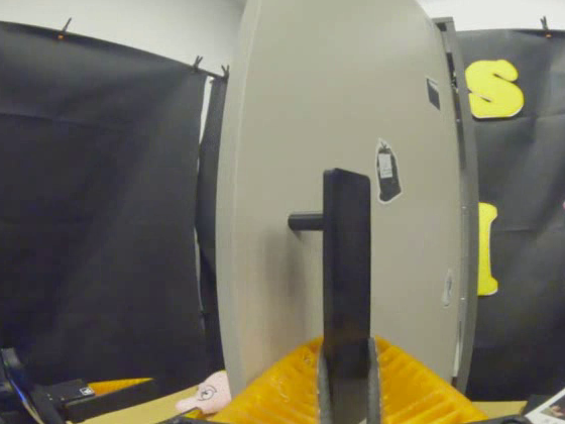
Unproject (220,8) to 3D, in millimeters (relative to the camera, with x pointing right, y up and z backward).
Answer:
(-426, 1306, -1498)

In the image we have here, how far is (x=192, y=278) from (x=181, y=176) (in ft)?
1.394

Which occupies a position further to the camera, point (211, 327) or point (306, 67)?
point (211, 327)

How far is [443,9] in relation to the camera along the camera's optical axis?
922 millimetres

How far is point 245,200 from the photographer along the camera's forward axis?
13.1cm

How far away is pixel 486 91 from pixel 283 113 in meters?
0.986

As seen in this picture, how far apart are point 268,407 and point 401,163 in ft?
0.734

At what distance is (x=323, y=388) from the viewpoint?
9.5 centimetres

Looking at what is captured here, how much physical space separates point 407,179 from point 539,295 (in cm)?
77.0

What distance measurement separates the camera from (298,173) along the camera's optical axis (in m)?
0.154

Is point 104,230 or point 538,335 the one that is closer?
point 538,335

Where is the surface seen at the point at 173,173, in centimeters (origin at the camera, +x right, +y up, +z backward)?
(-41.1, 16.1, -114.9)

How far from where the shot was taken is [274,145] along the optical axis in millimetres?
145

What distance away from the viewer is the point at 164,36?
4.106ft

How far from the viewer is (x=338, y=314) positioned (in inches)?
4.64

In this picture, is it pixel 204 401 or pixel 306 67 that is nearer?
pixel 306 67

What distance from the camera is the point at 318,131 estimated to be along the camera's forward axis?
166 mm
